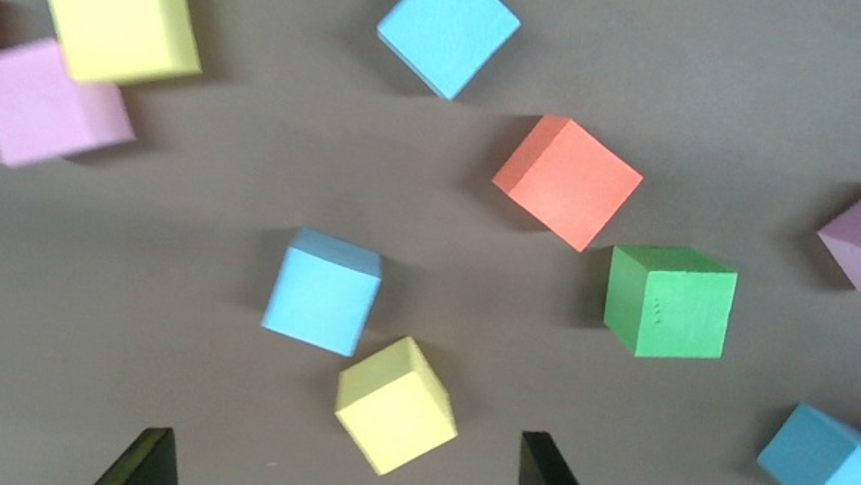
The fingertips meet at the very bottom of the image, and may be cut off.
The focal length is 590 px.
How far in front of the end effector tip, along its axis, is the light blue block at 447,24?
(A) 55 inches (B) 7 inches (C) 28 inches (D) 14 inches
(B)
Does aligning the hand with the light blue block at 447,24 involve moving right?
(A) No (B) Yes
(B)
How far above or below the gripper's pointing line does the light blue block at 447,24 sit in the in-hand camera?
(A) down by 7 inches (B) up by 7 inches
(B)
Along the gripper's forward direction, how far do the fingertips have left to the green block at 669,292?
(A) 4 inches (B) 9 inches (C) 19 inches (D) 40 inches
(B)
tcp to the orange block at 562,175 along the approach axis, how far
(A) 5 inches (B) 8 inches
(B)
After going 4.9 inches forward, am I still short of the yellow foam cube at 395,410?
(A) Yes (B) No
(A)
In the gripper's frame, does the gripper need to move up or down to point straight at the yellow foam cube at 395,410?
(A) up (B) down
(B)
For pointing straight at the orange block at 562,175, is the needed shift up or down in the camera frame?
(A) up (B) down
(A)
